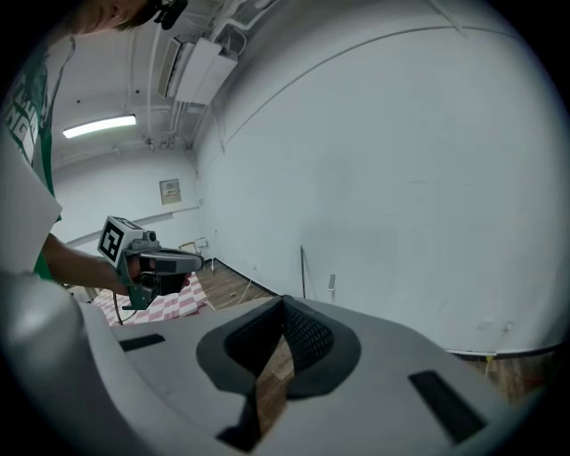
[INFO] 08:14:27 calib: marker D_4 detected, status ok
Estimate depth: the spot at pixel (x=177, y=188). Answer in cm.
Estimated at 255.3 centimetres.
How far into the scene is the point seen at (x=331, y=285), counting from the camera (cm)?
Approximately 48.7 centimetres.
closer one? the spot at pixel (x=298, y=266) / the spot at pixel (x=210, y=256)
The spot at pixel (x=298, y=266) is the nearer one.
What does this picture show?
A fisheye view over a grey gripper shows a person holding a handheld device in a room with white walls.
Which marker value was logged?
D_4
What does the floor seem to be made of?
It looks like wood or wood-effect planks.
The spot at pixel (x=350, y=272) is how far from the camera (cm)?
It's 83.9 centimetres away.
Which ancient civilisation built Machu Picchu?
The Inca
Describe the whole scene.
The view is from a gripper with grey and black jaws in a plain room with pale walls and a wood-look floor. On the left, a person in green and white holds a device with a black-and-white square marker, near a pink and white checked cloth. A lit tube light and pipes run along the ceiling, and a small picture hangs on the far wall.
